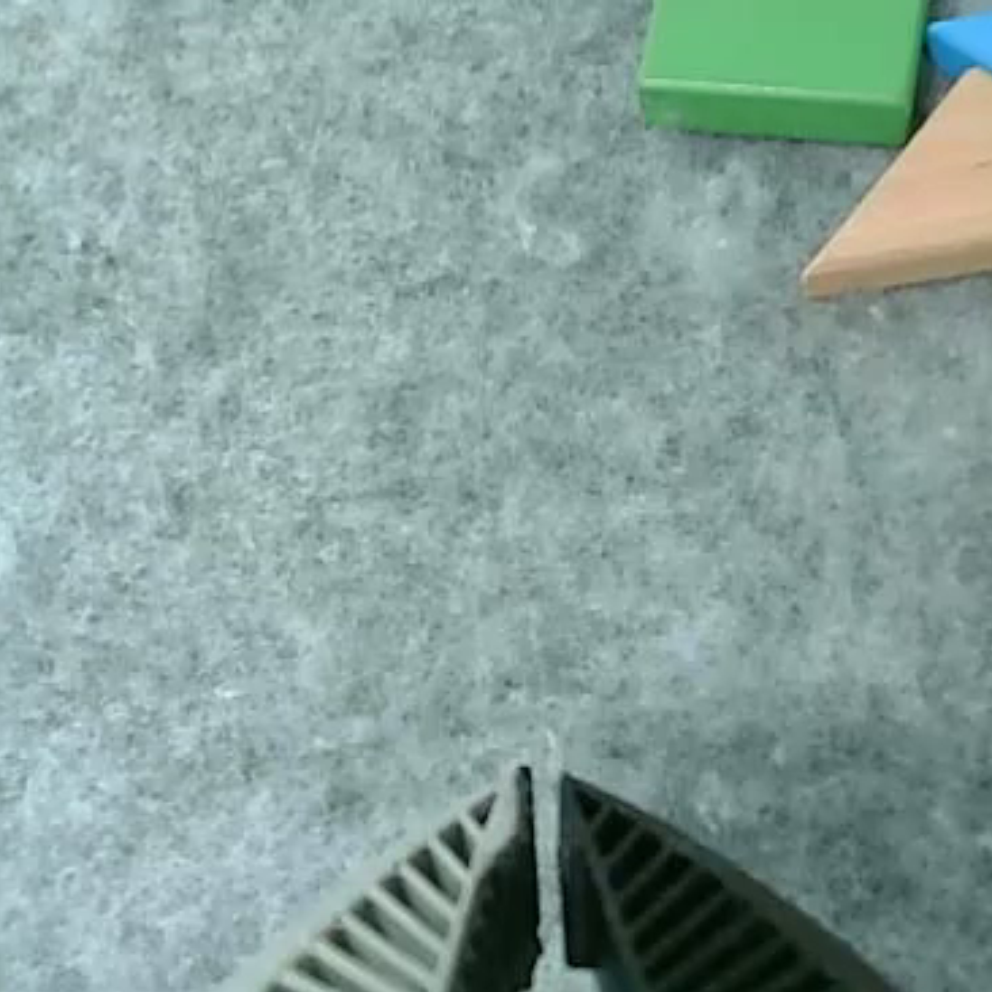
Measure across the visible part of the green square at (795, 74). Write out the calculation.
True size ≈ 2.2 cm
Edge pixels: (641, 74), (920, 74)
Size in pixels = 920 - 641 = 279 px
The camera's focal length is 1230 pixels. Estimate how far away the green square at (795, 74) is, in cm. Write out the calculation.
Distance from the camera = focal length · true size / size in pixels = 1230 · 2.2 / 279 = 9.7 cm
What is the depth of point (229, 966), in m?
0.094
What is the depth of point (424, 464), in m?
0.099
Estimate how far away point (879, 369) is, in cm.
9.6
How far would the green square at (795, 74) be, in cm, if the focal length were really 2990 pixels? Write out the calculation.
Distance from the camera = focal length · true size / size in pixels = 2990 · 2.2 / 279 = 23.6 cm
